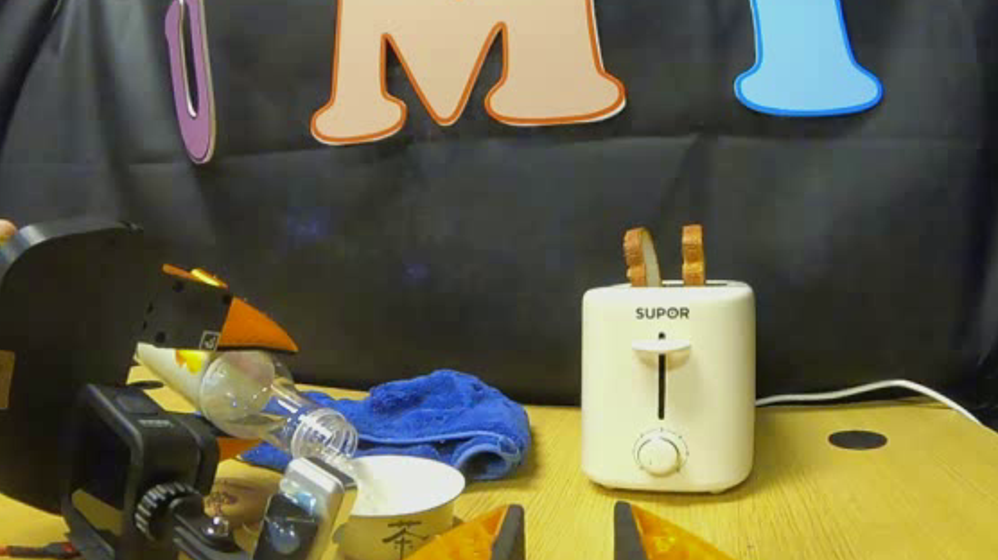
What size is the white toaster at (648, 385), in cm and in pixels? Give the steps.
Actual span: about 12.4 cm
Endpoints: (582, 385), (754, 385)
Span in pixels = 754 - 582 = 172 px
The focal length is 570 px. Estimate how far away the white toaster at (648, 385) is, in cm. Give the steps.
Distance = focal length * actual span / span in pixels = 570 * 12.4 / 172 = 41.1 cm
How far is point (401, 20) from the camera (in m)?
0.613
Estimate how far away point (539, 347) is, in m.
0.664
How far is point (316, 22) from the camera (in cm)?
63.9
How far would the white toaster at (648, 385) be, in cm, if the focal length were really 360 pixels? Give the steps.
Distance = focal length * actual span / span in pixels = 360 * 12.4 / 172 = 26.0 cm
